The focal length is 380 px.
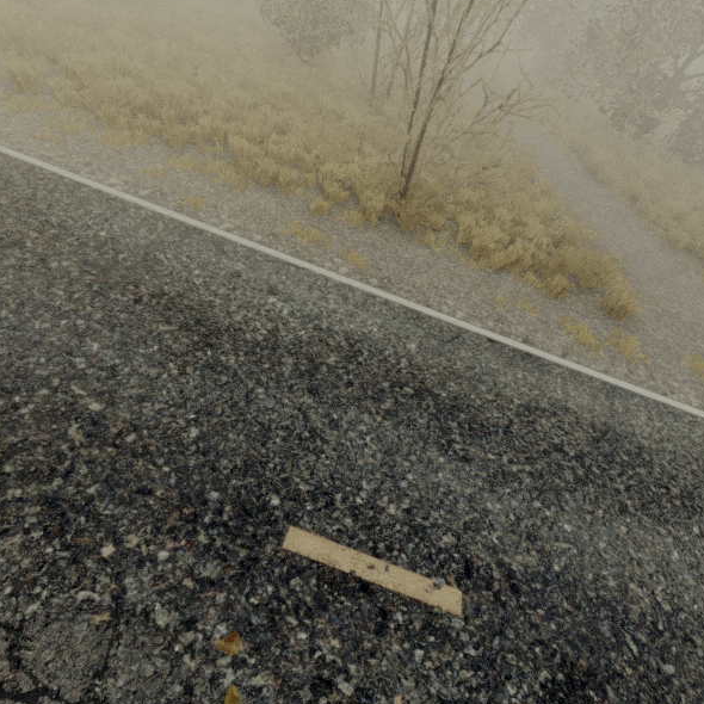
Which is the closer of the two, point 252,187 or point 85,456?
point 85,456

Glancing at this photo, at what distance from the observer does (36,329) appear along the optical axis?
3.81 m

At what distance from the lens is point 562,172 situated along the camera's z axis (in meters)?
13.3

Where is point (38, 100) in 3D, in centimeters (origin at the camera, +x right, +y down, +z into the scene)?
(-581, -467, 709)

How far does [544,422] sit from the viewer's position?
4.65 metres

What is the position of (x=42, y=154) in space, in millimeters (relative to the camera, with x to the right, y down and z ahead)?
(-4975, -3182, 6161)

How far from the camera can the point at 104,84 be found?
7.17m

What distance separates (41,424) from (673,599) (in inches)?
229

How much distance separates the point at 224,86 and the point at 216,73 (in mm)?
878

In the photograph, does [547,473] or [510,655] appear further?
[547,473]

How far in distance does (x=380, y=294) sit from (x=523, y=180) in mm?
7425

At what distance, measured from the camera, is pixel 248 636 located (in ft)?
8.72

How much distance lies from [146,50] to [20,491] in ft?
38.9

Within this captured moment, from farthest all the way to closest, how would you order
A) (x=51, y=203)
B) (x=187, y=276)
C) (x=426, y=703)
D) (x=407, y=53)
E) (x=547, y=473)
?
(x=407, y=53) > (x=51, y=203) > (x=187, y=276) > (x=547, y=473) > (x=426, y=703)

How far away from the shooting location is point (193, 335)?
13.9ft

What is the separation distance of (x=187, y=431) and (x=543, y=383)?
4431 mm

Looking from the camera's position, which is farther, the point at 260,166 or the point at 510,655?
the point at 260,166

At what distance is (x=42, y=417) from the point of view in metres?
3.27

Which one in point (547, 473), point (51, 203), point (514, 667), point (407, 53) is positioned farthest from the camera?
point (407, 53)

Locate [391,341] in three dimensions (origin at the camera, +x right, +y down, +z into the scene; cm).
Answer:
(53, -14, 497)

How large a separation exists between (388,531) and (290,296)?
3107 millimetres

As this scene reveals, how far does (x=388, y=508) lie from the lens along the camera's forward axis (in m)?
3.46

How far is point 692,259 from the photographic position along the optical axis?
422 inches
